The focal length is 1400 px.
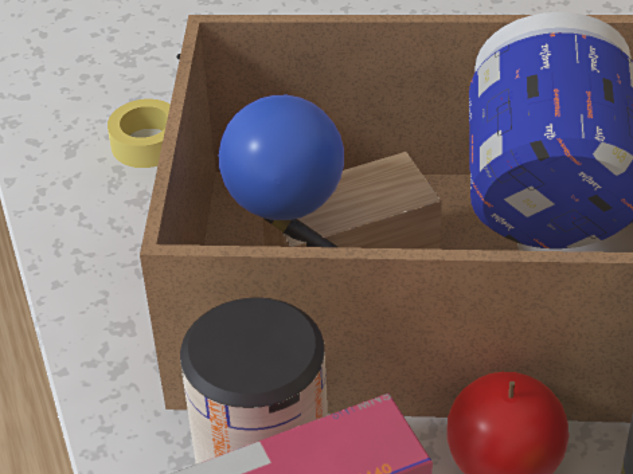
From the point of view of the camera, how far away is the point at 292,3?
103.7cm

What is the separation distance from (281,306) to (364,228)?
140 millimetres

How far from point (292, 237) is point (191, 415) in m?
0.154

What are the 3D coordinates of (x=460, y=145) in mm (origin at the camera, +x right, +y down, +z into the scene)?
(89, -57, 874)

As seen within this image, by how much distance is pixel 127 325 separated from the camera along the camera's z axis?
0.811 meters

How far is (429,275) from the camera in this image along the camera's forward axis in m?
0.681

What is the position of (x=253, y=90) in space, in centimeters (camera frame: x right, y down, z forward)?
(-3.8, -8.9, 85.2)

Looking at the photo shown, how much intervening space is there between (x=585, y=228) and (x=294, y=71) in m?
0.217

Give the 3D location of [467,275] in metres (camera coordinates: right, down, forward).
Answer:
(0.072, 0.019, 0.679)

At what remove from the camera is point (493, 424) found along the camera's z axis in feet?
2.251

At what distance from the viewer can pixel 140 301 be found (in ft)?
2.705

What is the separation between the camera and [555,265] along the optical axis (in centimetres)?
67.1

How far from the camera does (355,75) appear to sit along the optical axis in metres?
0.840

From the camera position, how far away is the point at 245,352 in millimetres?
632

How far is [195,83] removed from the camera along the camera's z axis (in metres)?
0.807
